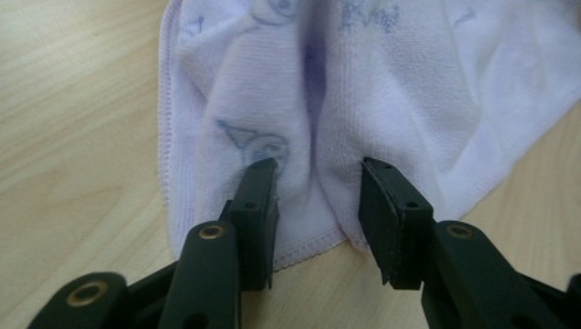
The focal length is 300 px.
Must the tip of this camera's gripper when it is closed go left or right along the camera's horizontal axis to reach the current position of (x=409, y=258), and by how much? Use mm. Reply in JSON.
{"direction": "right", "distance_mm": 19}

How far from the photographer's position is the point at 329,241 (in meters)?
0.10

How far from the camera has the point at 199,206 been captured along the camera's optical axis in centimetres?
9.4

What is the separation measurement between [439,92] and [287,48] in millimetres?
70

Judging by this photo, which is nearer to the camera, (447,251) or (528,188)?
(447,251)

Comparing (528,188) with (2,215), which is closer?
(2,215)

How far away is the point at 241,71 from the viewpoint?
0.09 m

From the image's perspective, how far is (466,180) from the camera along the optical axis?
0.13 meters

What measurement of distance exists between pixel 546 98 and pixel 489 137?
7.3 centimetres

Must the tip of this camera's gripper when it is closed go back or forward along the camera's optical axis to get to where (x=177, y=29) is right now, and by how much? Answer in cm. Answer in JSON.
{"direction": "forward", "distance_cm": 3.3}

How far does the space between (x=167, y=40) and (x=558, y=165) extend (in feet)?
0.72

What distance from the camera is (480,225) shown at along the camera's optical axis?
0.422 ft

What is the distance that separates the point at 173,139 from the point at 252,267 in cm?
7.5

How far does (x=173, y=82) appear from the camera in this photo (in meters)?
0.13

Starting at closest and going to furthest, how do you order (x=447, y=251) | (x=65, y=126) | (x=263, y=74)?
1. (x=447, y=251)
2. (x=263, y=74)
3. (x=65, y=126)

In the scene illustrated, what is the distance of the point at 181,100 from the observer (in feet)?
0.41

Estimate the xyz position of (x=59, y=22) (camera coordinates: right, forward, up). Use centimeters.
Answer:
(-11.4, 14.5, 7.0)

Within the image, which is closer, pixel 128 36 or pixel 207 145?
pixel 207 145

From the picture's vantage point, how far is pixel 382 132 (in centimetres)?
9.5

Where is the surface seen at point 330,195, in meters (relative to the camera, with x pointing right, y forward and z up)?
(0.014, 0.102, -0.010)

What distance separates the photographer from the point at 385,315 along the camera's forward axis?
4.27 inches

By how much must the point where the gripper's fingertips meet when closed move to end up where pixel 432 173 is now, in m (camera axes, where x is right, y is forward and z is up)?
(0.045, 0.001, 0.004)

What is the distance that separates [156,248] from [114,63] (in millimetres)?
92

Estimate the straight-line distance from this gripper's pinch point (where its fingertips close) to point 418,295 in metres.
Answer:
0.06

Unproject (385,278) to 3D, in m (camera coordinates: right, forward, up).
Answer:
(0.025, 0.078, -0.030)

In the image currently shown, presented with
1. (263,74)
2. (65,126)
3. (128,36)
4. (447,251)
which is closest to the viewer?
(447,251)
